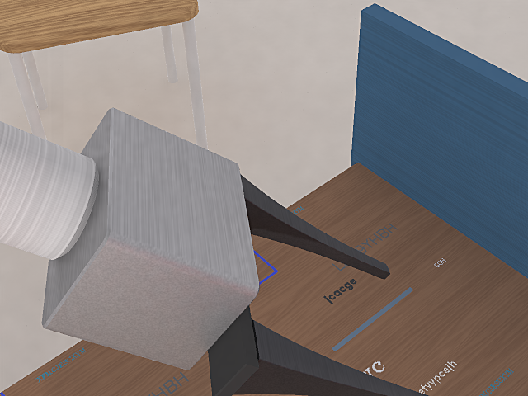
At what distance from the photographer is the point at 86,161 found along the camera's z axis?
28.8 centimetres

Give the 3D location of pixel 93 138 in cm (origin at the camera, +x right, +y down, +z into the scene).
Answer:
(-7.1, -2.5, 31.9)

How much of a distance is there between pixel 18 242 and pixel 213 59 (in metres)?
2.10

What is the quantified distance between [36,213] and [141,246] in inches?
1.61

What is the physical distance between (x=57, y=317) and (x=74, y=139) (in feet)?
6.12

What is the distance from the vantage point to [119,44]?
240.0cm

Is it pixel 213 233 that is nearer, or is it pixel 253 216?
pixel 213 233

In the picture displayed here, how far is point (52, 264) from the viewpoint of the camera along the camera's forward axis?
0.30m

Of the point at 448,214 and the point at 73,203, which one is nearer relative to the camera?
the point at 73,203

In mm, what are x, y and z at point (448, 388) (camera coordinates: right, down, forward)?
(166, 172, 687)

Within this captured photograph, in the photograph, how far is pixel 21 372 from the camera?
5.110 ft

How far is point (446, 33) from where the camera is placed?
2.39 metres

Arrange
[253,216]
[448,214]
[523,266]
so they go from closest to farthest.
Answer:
[253,216]
[523,266]
[448,214]

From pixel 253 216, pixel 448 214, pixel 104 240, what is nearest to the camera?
pixel 104 240

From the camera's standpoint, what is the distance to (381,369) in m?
0.70

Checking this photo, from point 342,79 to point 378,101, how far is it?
1.44m

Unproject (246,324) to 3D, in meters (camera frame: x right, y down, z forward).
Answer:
(-0.007, 0.048, 0.289)

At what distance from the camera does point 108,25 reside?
1631 millimetres

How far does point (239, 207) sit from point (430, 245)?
531mm

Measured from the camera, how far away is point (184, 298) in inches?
10.99

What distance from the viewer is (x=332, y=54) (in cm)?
233.0

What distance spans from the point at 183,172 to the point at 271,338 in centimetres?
7.5

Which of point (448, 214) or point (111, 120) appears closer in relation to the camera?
point (111, 120)
